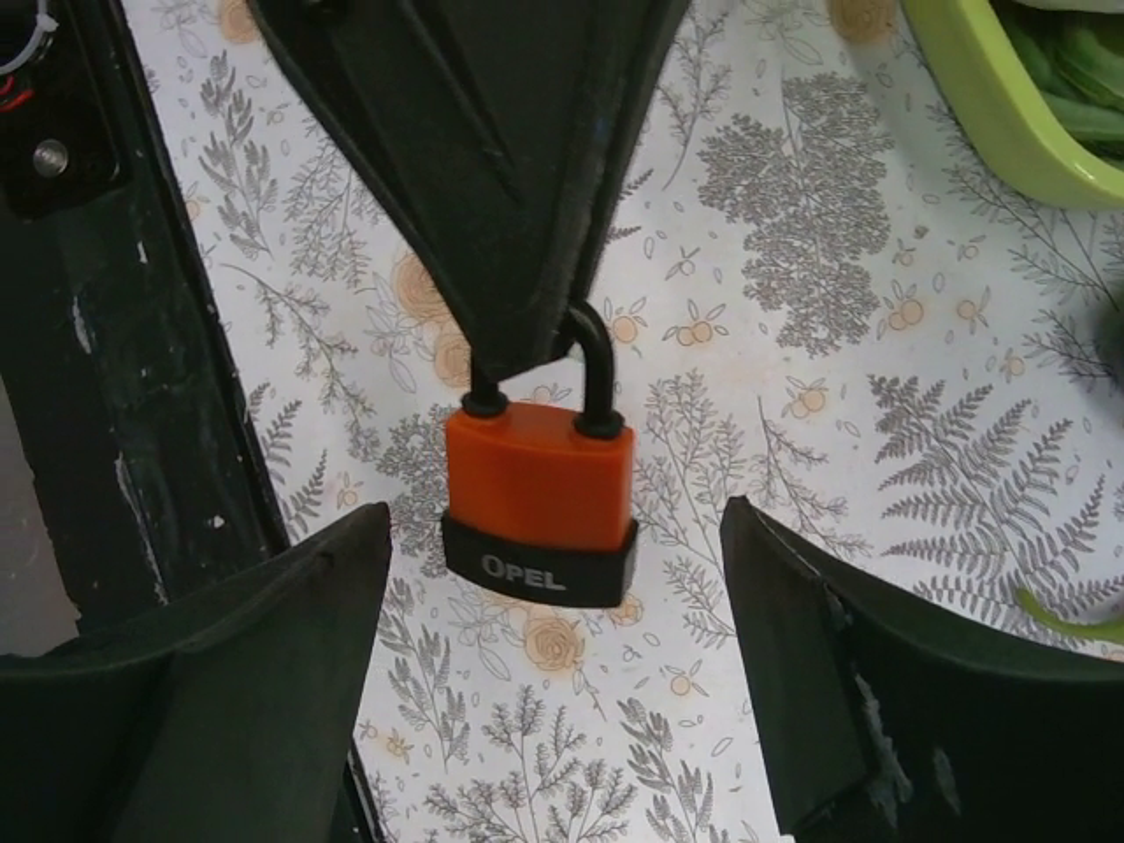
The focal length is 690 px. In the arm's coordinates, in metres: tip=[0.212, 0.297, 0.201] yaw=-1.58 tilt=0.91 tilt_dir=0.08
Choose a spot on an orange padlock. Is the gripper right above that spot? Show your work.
Orange padlock: pixel (538, 503)
Going straight down, the gripper lands at: (556, 517)
Error right in the picture: about -0.003 m
Error up in the picture: about 0.003 m
Picture right, in the arm's axes = (cos(yaw), sin(yaw)) = (cos(-1.58), sin(-1.58)) = (-0.009, -1.000)
Picture up, in the arm's axes = (-sin(yaw), cos(yaw)) = (1.000, -0.009)
Move = error right * picture right + error up * picture up = -0.003 * (-0.009, -1.000) + 0.003 * (1.000, -0.009) = (0.003, 0.003) m
New position = tip + move = (0.212, 0.297) + (0.003, 0.003) = (0.215, 0.300) m
Distance to move = sqrt(0.003^2 + 0.003^2) = 0.004 m
Lined up (within 0.02 m)? 0.004 < 0.02, so yes
